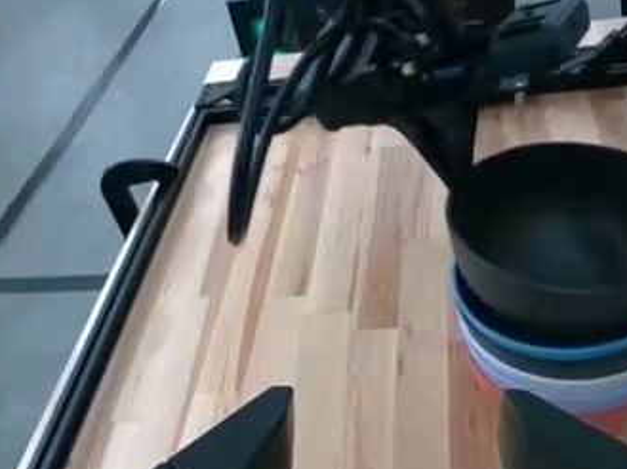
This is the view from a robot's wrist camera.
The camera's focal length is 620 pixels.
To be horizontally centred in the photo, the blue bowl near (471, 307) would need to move left.
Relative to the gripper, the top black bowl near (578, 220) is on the right.
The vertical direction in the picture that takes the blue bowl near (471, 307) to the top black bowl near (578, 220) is up.
